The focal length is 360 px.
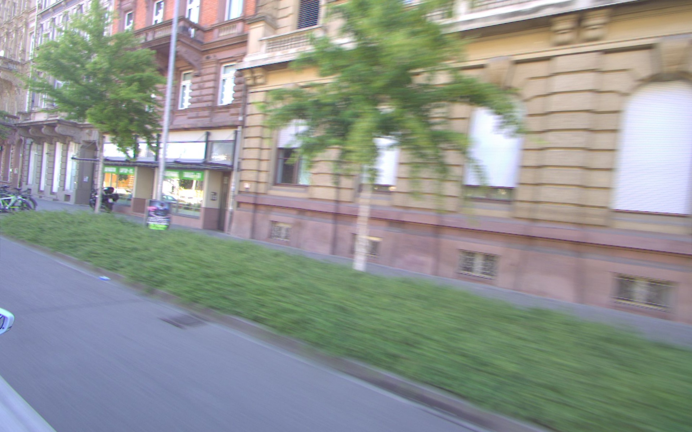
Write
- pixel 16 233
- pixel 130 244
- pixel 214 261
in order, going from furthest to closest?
pixel 16 233 → pixel 130 244 → pixel 214 261

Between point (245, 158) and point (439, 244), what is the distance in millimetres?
8285

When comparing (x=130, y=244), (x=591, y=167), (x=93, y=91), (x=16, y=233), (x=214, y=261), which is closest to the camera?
(x=214, y=261)

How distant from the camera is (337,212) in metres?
11.6

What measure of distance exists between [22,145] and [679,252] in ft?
123

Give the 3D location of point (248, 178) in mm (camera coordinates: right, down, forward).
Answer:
(-3841, -1768, 13777)

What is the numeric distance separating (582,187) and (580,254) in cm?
148

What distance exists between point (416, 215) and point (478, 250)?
1.87 meters

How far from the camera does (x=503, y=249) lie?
8910 millimetres

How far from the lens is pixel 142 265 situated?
6354mm

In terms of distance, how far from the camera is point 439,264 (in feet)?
31.8

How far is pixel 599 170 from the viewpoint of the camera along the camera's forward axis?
26.3ft

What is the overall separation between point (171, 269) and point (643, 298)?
9.45 m

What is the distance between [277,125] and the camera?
5.67 metres

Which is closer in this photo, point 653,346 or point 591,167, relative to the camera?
point 653,346

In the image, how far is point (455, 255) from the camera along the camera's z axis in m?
9.54

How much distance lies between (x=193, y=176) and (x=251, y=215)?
4.36 meters

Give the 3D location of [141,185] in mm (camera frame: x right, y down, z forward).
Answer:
(-10862, -2026, 18730)

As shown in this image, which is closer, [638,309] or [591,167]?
[638,309]

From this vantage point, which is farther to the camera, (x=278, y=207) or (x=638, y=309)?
(x=278, y=207)

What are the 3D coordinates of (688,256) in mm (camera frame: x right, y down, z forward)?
(6879, 604, 7180)

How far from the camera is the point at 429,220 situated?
9.79m

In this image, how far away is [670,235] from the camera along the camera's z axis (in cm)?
734
